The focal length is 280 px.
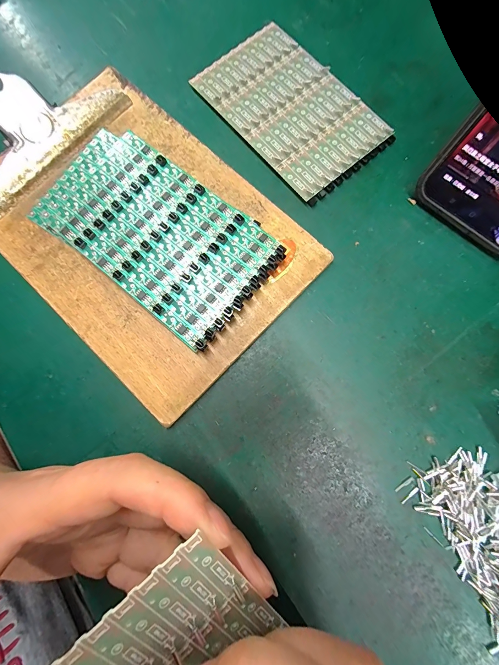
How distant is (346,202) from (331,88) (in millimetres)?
87

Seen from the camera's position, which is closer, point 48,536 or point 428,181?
point 48,536

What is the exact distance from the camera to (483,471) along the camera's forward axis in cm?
15.6

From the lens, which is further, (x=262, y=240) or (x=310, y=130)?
(x=310, y=130)

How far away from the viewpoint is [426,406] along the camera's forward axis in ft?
0.542

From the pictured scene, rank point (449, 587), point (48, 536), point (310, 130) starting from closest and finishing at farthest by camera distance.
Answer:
point (48, 536) < point (449, 587) < point (310, 130)

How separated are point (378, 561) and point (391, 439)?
0.063 meters

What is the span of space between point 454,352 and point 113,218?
0.726 ft

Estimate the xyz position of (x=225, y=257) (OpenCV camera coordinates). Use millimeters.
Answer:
(-14, -44, 168)

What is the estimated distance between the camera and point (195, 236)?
17.1 cm

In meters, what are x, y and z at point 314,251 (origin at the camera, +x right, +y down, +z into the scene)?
(0.041, -0.051, 0.179)

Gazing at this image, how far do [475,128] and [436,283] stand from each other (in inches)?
3.21

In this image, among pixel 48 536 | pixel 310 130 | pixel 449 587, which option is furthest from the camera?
pixel 310 130

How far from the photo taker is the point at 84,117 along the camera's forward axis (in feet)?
0.632

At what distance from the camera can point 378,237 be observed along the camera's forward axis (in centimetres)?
18.5

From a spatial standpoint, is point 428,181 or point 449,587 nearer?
point 449,587

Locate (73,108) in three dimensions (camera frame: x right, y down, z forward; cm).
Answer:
(-11.7, -15.0, 19.0)

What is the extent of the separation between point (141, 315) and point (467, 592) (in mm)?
232

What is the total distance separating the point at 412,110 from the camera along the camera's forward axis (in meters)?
0.204

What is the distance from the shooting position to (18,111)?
17.9 cm

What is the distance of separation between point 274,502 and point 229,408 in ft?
0.186

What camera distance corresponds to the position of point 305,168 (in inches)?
7.53

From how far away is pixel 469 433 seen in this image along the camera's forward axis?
161 millimetres
